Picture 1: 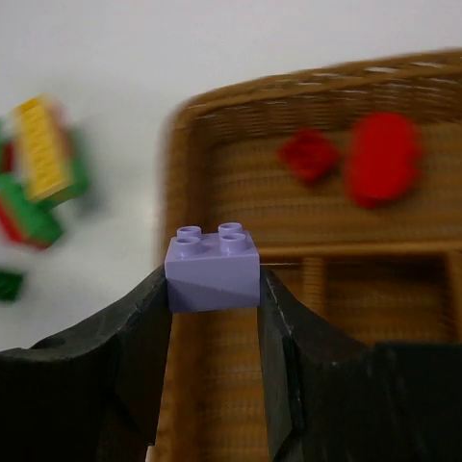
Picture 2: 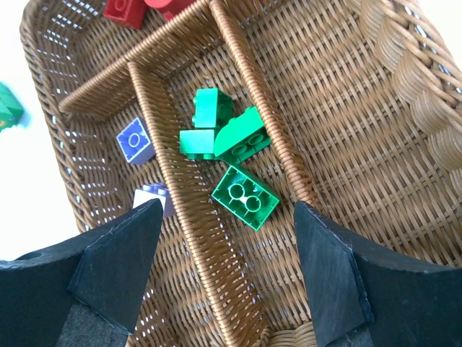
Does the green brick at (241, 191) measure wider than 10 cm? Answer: No
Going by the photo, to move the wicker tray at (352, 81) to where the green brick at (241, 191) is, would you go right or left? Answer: left
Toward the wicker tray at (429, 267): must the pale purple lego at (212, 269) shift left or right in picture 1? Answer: right
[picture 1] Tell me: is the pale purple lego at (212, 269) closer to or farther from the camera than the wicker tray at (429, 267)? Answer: closer
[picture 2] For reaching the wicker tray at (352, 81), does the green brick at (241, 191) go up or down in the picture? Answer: up
